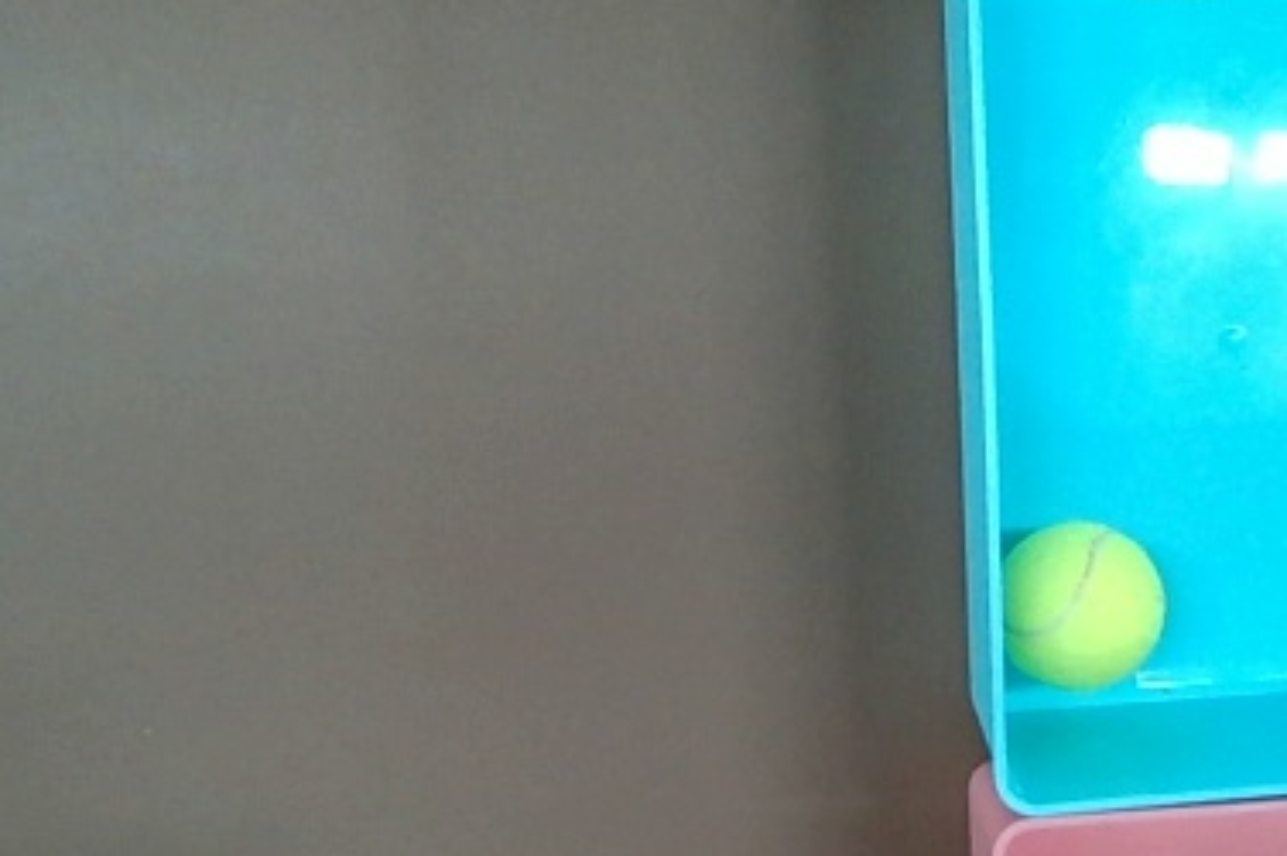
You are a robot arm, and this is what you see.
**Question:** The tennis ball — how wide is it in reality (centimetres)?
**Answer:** Roughly 6.2 cm.

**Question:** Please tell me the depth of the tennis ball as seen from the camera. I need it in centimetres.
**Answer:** Roughly 49.9 cm.

